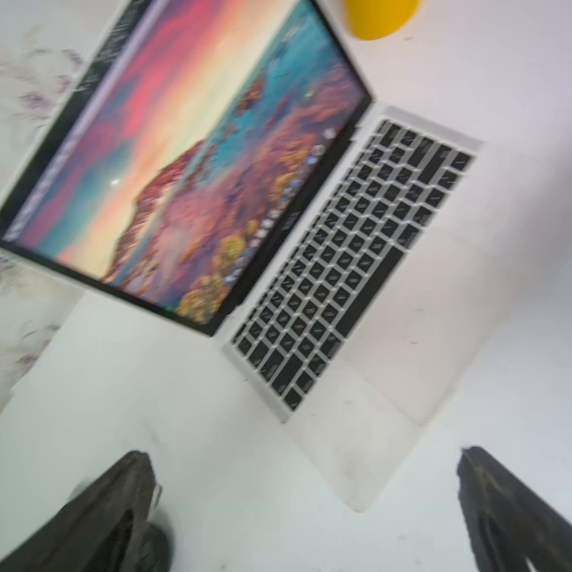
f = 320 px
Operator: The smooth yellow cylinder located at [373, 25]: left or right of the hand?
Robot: right
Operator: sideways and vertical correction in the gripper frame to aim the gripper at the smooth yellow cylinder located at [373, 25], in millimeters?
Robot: 74 mm right, then 165 mm up
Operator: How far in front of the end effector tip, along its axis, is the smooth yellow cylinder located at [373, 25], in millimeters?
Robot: 374 mm
